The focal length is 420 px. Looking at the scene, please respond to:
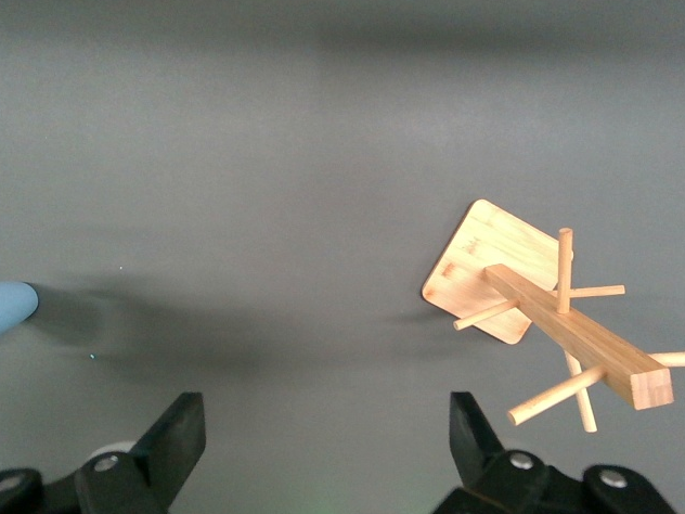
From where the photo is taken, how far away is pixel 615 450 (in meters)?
0.632

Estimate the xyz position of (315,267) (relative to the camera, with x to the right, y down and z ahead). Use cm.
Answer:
(-3.8, 1.5, 60.7)

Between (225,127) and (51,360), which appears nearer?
(225,127)

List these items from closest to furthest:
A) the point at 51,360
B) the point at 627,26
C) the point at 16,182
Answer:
the point at 627,26
the point at 16,182
the point at 51,360

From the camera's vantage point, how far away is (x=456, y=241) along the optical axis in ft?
1.894

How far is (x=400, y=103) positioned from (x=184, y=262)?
381mm

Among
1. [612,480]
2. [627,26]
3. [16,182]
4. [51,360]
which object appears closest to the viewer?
[612,480]

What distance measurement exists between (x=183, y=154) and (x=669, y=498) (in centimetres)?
89.7

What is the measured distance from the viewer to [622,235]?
577mm

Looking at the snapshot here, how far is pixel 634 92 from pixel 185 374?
75.0 centimetres

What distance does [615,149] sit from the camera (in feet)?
1.834

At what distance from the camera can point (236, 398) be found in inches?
25.48

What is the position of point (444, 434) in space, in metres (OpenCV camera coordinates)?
(0.158, 0.273, 0.640)

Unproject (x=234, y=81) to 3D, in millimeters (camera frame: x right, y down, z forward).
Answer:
(-147, -238, 570)

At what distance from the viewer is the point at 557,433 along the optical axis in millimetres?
631

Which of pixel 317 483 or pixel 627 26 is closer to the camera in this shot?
pixel 627 26

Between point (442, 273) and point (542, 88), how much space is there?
0.280 metres

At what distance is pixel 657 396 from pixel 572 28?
19.05 inches

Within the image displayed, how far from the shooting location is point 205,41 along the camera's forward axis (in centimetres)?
56.3

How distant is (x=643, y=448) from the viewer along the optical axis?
629 millimetres

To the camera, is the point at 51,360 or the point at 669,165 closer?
the point at 669,165

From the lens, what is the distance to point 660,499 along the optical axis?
0.289ft

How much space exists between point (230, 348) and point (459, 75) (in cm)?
50.6
